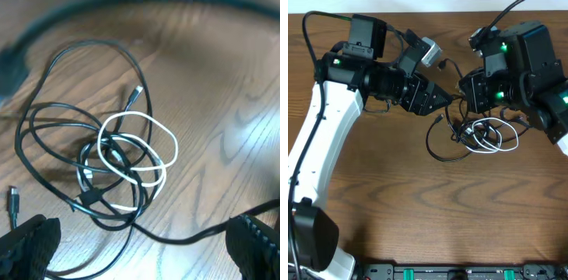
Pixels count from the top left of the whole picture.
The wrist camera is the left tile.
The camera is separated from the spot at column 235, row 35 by 58 cm.
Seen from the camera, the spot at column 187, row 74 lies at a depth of 47 cm.
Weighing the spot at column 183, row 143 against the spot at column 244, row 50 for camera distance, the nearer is the spot at column 183, row 143.
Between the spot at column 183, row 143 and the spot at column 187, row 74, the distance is 14 cm.
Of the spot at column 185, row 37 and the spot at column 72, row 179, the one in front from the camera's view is the spot at column 72, row 179.
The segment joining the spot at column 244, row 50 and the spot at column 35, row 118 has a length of 49 cm.
